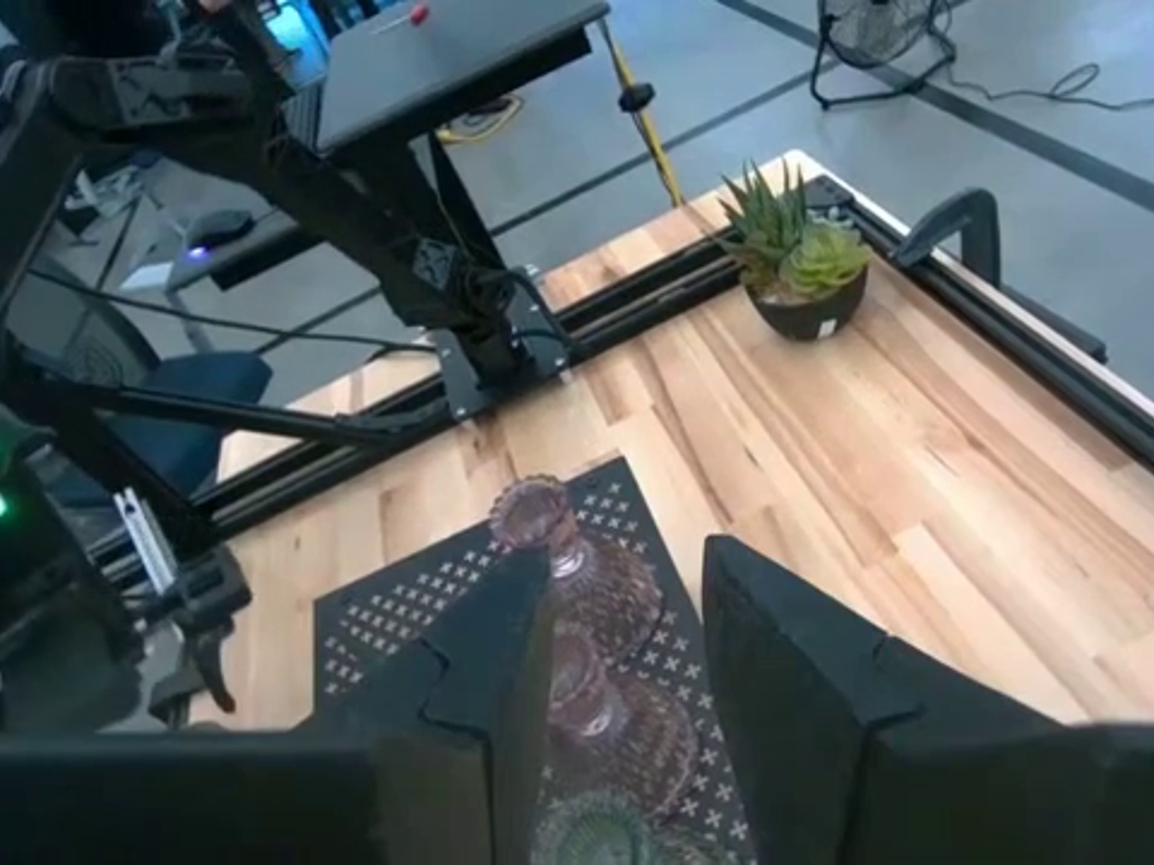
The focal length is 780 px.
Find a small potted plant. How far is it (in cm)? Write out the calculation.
Position in the image: (801, 255)
Edges: (746, 180), (843, 326)
Apparent size = √((843 − 746)² + (326 − 180)²) = 175 px
Physical size ≈ 14.9 cm
Depth = focal length × physical size ÷ apparent size = 780 × 14.9 ÷ 175 = 66.4 cm
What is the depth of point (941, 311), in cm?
64.6
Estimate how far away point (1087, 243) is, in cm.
178.7
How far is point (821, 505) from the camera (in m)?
0.565
